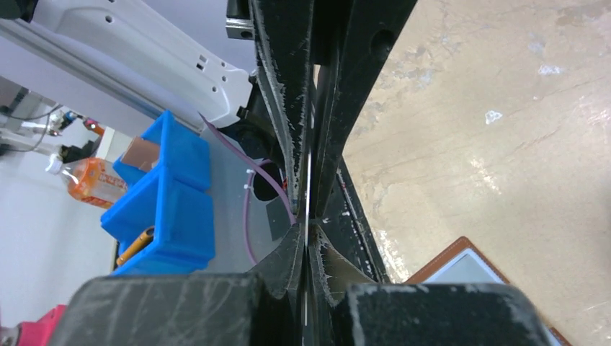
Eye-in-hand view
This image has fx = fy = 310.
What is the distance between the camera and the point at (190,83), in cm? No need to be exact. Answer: roughly 34 centimeters
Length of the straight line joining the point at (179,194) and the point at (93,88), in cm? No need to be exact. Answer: roughly 30 centimeters
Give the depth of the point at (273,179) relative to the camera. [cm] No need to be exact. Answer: roughly 49 centimeters
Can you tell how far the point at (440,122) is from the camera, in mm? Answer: roughly 377 millimeters
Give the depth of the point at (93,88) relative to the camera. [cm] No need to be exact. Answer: roughly 61 centimeters
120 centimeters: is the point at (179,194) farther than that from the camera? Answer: no
